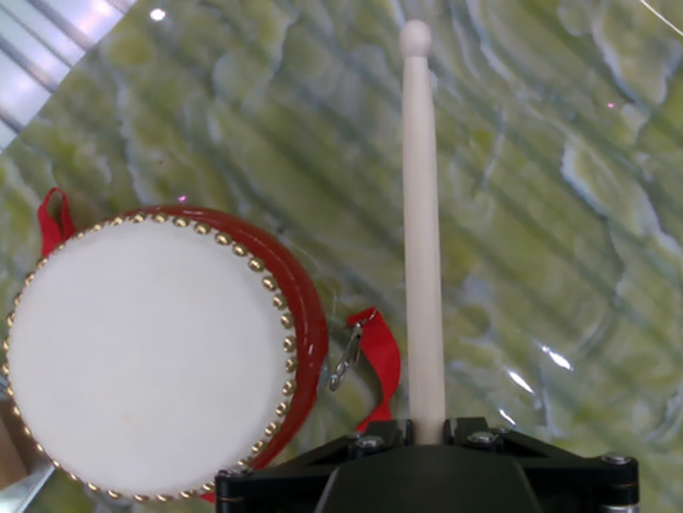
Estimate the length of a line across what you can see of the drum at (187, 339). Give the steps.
Physical span ≈ 17.4 cm
Endpoints: (25, 423), (307, 278)
Span in the image = √((307 − 25)² + (423 − 278)²) = 317 px
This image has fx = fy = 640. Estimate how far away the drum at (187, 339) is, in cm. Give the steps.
Distance = focal length × physical span / span in the image = 640 × 17.4 / 317 = 35.1 cm
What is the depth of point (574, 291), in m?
0.48
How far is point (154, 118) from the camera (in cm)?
46.6
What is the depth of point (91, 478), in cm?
36.0
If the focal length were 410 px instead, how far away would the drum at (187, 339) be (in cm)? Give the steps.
Distance = focal length × physical span / span in the image = 410 × 17.4 / 317 = 22.5 cm
